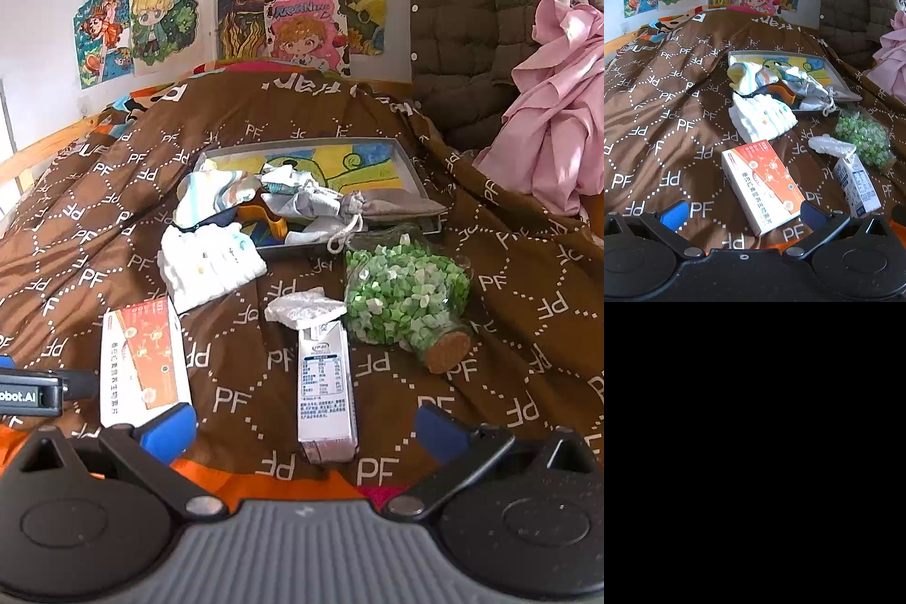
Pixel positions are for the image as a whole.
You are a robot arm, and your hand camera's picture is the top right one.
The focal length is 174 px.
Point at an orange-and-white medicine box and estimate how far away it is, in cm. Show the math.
Location: (763, 186)
Opposite edges: (736, 196), (787, 170)
Size in pixels = sqrt((787 - 736)^2 + (196 - 170)^2) = 57 px
Actual size ≈ 8.4 cm
Distance = focal length * actual size / size in pixels = 174 * 8.4 / 57 = 25.6 cm
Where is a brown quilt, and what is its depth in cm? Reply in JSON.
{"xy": [638, 130], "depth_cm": 27.9}
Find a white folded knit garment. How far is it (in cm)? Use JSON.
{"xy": [762, 119], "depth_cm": 34.5}
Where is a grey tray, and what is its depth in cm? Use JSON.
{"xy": [839, 77], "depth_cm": 47.5}
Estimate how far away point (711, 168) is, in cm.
29.0
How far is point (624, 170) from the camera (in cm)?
22.3
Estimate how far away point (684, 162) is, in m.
0.287
